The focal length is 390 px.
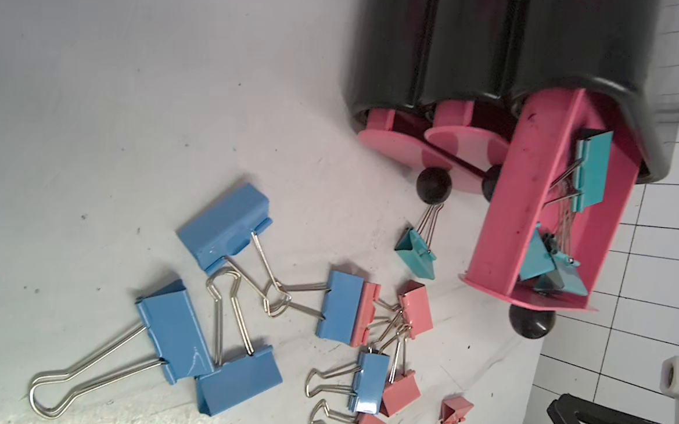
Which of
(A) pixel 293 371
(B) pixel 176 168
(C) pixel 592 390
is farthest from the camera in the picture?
(C) pixel 592 390

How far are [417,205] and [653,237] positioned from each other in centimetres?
61.5

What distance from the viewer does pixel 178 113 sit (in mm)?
225

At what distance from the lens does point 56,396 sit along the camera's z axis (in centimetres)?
19.0

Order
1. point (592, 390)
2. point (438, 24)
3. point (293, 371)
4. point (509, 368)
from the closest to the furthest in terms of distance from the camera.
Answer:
point (438, 24) < point (293, 371) < point (509, 368) < point (592, 390)

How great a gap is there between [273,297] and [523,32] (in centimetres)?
21.3

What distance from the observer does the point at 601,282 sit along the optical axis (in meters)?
0.751

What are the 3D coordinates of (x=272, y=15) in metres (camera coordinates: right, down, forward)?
(-0.041, -0.114, 0.263)

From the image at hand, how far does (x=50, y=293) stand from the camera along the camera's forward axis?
0.614ft

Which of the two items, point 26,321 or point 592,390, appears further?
point 592,390

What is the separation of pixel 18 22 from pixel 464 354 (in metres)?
0.502

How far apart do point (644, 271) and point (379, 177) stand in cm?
66.6

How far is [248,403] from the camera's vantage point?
26.7 cm

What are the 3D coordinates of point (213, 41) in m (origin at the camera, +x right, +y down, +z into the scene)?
(-0.070, -0.089, 0.237)

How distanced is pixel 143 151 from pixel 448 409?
0.430 meters

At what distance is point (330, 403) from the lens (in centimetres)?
32.4

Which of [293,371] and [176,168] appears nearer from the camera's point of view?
[176,168]

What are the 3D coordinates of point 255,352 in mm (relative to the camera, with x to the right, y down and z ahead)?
(-56, 90, 259)

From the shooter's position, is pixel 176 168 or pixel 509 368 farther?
pixel 509 368

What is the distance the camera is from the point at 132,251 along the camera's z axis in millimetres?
211

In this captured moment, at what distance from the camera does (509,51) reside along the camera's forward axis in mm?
222

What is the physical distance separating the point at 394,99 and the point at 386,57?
0.098ft

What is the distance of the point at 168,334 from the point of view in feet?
0.707
